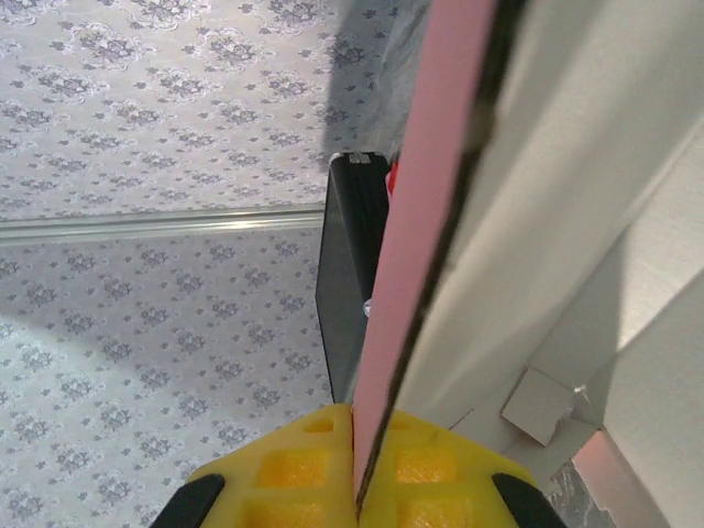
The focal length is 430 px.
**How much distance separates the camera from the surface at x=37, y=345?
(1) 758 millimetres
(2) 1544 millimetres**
1

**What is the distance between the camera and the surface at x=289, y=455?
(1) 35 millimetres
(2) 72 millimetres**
2

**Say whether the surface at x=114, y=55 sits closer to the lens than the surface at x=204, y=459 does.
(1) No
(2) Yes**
2

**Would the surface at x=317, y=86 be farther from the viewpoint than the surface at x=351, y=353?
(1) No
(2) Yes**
2

